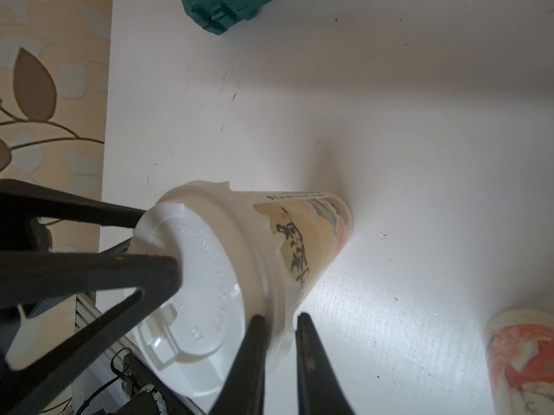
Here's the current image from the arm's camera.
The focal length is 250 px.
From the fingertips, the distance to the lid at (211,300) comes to 0.033 m.
